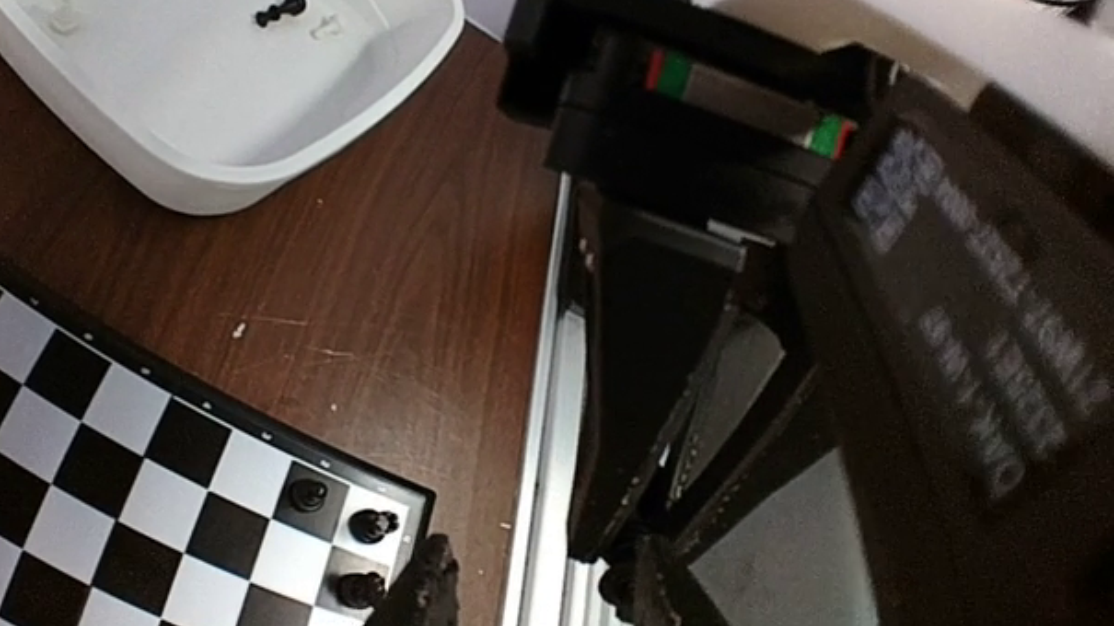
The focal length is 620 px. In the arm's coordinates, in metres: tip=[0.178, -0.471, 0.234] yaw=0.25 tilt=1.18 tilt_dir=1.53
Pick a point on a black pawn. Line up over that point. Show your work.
Black pawn: pixel (359, 591)
Going straight down, the gripper lands at: (276, 596)
Error right in the picture: about 0.036 m
Error up in the picture: about 0.008 m
Picture right, in the arm's axes = (cos(yaw), sin(yaw)) = (cos(0.25), sin(0.25)) = (0.969, 0.247)
Picture up, in the arm's axes = (-sin(yaw), cos(yaw)) = (-0.247, 0.969)
Move = error right * picture right + error up * picture up = 0.036 * (0.969, 0.247) + 0.008 * (-0.247, 0.969) = (0.033, 0.017) m
Target = tip + move = (0.178, -0.471) + (0.033, 0.017) = (0.211, -0.454) m
Length of the move = sqrt(0.033^2 + 0.017^2) = 0.037 m
Lined up to begin with (within 0.02 m)? 0.037 >= 0.02, so no
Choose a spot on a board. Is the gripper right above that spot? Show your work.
Board: pixel (122, 527)
Going straight down, the gripper lands at: (276, 596)
Error right in the picture: about -0.072 m
Error up in the picture: about 0.011 m
Picture right, in the arm's axes = (cos(yaw), sin(yaw)) = (cos(0.25), sin(0.25)) = (0.969, 0.247)
Picture up, in the arm's axes = (-sin(yaw), cos(yaw)) = (-0.247, 0.969)
Move = error right * picture right + error up * picture up = -0.072 * (0.969, 0.247) + 0.011 * (-0.247, 0.969) = (-0.072, -0.007) m
Target = tip + move = (0.178, -0.471) + (-0.072, -0.007) = (0.106, -0.478) m
Length of the move = sqrt((-0.072)^2 + (-0.007)^2) = 0.072 m
Lined up (within 0.02 m)? 0.072 >= 0.02, so no
